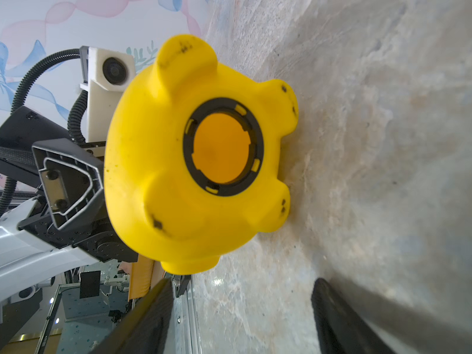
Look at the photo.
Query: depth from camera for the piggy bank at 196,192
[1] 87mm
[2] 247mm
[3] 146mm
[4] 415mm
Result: [1]
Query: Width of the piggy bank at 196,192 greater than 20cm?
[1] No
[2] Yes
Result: [1]
